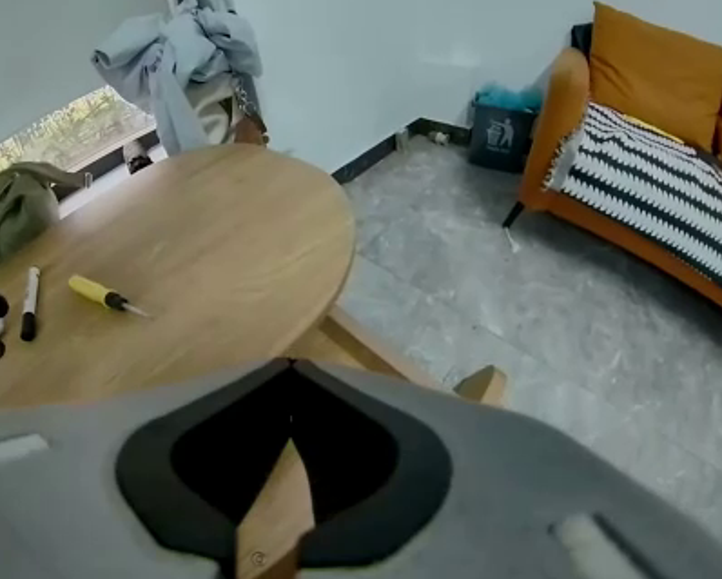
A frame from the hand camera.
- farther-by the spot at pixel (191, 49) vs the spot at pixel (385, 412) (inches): 8.5
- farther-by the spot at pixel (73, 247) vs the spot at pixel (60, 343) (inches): 3.2
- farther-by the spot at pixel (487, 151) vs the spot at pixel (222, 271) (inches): 33.0
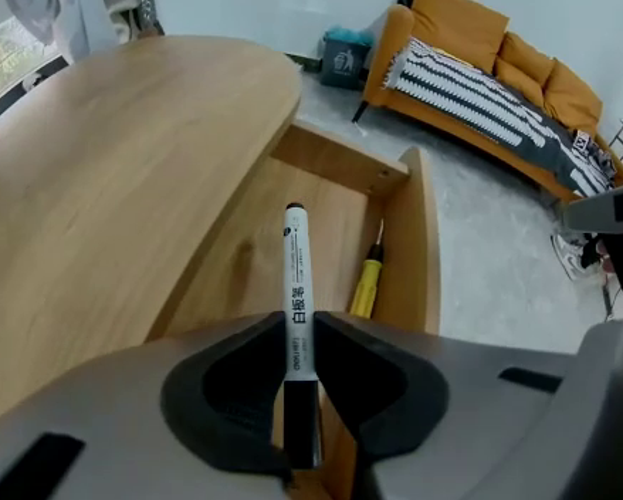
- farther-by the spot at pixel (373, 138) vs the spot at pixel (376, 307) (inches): 25.9
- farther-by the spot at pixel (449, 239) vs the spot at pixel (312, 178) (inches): 17.3
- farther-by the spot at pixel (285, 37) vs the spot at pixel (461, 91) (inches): 13.8
